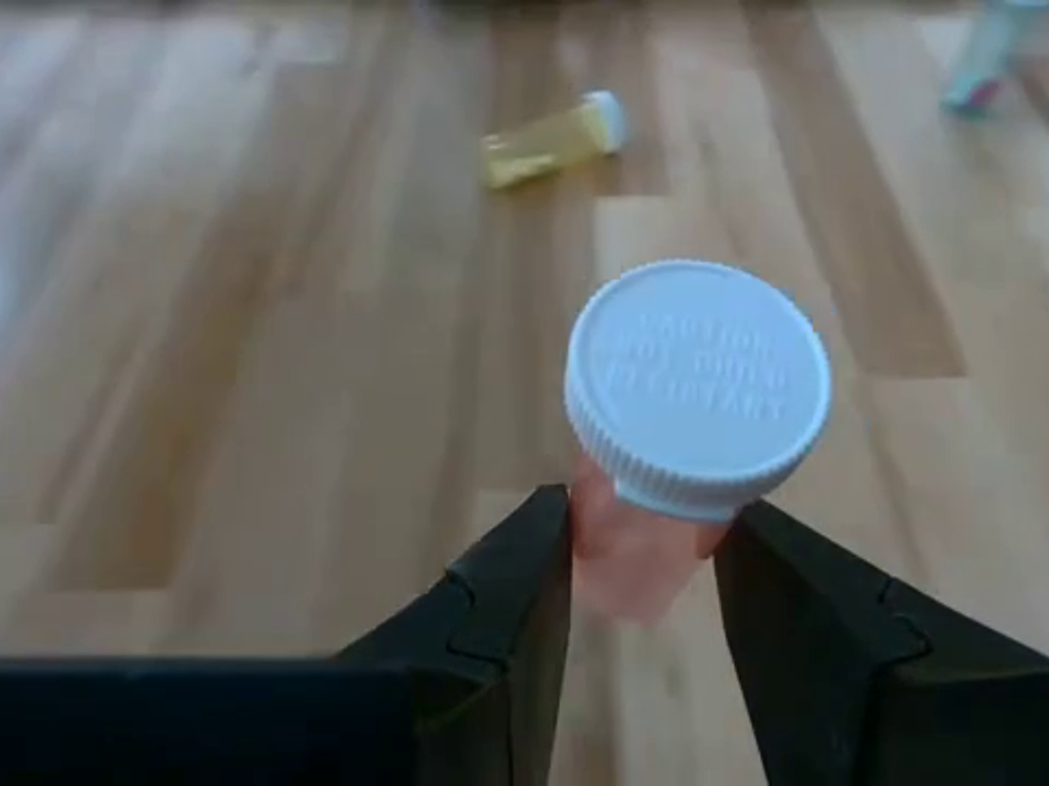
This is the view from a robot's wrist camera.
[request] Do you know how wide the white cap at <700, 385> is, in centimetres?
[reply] 2.8
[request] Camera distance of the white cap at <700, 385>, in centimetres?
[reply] 7.3
